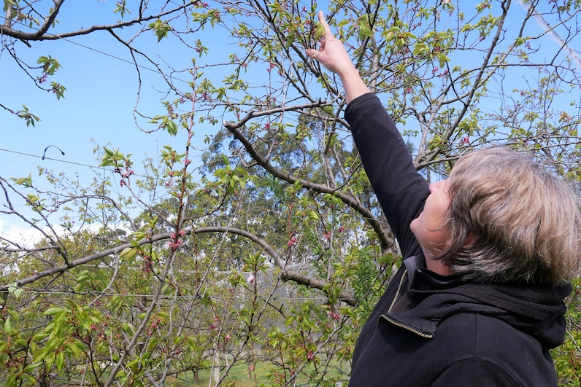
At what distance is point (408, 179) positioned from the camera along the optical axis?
1.30 meters

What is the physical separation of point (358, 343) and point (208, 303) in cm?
129

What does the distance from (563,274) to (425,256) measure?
272mm

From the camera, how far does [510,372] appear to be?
0.71 m

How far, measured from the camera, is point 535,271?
2.62 feet

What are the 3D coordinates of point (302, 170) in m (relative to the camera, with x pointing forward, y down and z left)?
(3.99, -0.22, -0.12)

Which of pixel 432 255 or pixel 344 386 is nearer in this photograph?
pixel 432 255

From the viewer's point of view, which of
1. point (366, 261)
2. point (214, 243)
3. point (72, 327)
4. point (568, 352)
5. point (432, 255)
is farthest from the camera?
point (214, 243)

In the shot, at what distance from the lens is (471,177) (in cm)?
84

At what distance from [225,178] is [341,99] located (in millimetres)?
1439

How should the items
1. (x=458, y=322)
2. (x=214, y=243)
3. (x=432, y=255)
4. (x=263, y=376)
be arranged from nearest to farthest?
(x=458, y=322), (x=432, y=255), (x=214, y=243), (x=263, y=376)

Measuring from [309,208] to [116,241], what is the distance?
2.81 m

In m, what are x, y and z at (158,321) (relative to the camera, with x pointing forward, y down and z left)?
(2.23, 0.70, 0.73)

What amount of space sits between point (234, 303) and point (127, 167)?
233 cm

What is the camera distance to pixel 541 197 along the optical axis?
0.80 meters

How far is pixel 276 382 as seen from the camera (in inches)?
115

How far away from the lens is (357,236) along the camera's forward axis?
16.9 ft

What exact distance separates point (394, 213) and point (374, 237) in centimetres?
253

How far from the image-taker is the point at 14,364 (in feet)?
5.44

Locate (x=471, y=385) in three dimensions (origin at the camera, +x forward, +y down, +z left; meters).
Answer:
(0.70, 0.33, -0.31)

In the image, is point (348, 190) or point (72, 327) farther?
point (348, 190)

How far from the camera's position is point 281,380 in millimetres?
2909

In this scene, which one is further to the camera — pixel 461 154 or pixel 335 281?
pixel 461 154
